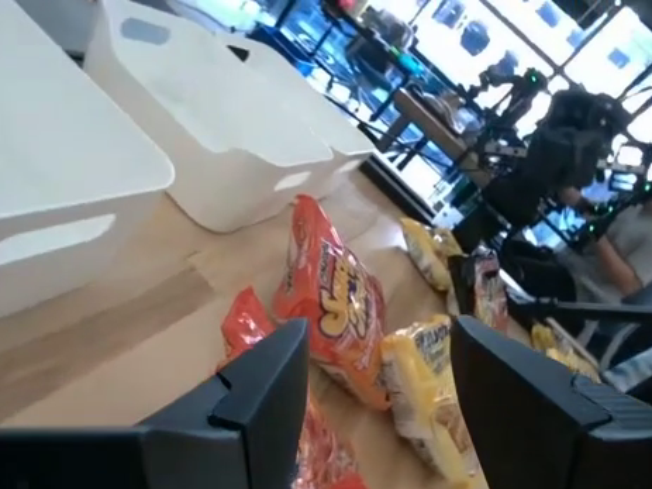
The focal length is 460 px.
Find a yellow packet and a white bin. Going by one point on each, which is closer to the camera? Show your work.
Yellow packet: pixel (418, 375), depth ≈ 31.7 cm
White bin: pixel (27, 176), depth ≈ 27.4 cm
Depths: 27.4 < 31.7
Closer to the camera: white bin
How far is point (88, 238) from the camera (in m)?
0.209
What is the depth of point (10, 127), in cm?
26.9
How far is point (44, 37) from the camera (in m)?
0.247
